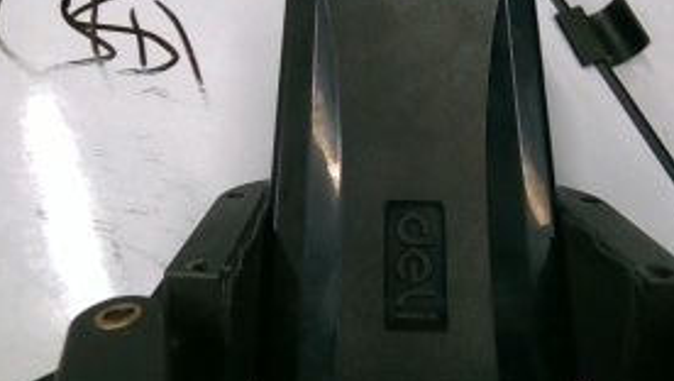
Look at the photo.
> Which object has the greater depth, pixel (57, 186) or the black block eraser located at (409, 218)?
pixel (57, 186)
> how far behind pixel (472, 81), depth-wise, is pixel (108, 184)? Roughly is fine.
0.04 metres
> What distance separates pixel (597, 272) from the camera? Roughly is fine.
0.07 metres
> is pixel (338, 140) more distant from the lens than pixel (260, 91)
no
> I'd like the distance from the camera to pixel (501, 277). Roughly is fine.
0.07 metres
